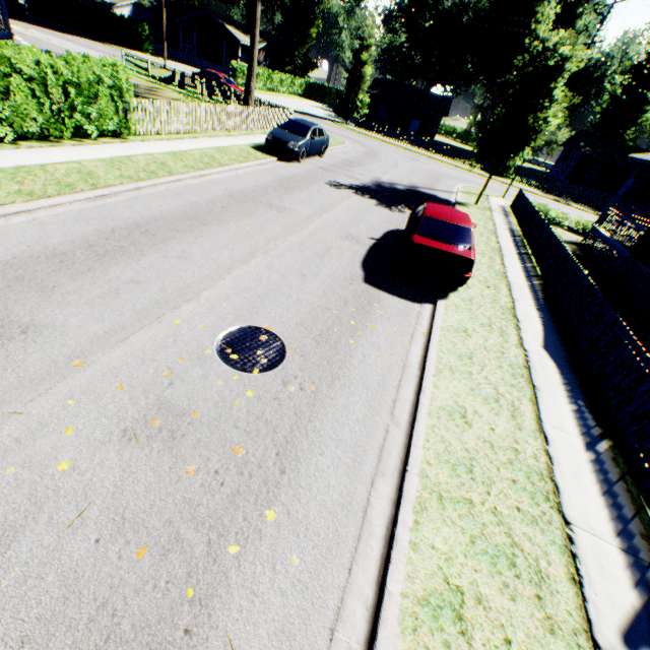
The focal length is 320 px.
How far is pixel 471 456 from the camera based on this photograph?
4645 mm

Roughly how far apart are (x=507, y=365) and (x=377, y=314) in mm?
2860

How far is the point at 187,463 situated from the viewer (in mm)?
3680

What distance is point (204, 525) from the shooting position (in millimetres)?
3260

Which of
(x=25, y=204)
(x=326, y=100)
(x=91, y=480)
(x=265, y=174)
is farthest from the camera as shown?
(x=326, y=100)

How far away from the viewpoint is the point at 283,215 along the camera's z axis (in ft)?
34.0

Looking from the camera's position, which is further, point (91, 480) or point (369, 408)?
point (369, 408)

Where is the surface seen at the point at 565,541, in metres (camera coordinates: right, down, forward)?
(2.95, 2.66, 3.99)

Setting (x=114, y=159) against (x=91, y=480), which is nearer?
(x=91, y=480)

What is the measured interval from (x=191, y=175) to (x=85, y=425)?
960cm

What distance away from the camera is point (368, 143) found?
29266mm

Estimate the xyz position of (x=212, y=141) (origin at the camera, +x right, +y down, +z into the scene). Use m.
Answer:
(-5.23, -8.54, 15.14)

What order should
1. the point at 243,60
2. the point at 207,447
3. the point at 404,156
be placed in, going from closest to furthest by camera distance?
the point at 207,447 < the point at 404,156 < the point at 243,60

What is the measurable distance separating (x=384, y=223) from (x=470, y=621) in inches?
449

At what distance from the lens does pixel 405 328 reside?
23.1 ft

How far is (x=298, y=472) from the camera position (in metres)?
3.93

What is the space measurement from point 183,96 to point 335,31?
7919 centimetres

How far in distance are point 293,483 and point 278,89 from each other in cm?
5665

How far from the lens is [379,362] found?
234 inches

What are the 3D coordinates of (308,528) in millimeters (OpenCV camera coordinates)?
(-180, 2183, 3484)

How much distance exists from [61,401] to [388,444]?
417cm

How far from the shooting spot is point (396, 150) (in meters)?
30.5
